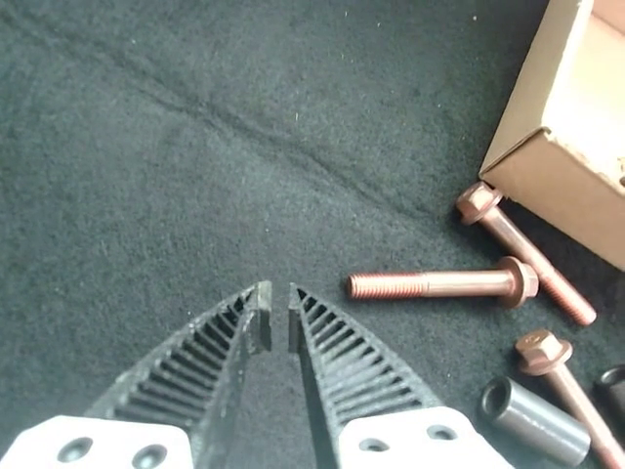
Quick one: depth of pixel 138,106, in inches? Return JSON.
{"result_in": 6.3}
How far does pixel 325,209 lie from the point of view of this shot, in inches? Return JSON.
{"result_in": 6.5}
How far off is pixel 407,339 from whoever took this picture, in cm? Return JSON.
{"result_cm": 15.7}
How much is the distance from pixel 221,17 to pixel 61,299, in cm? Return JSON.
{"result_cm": 12.3}
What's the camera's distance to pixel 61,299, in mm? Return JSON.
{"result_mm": 134}
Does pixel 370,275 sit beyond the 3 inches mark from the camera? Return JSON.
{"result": true}
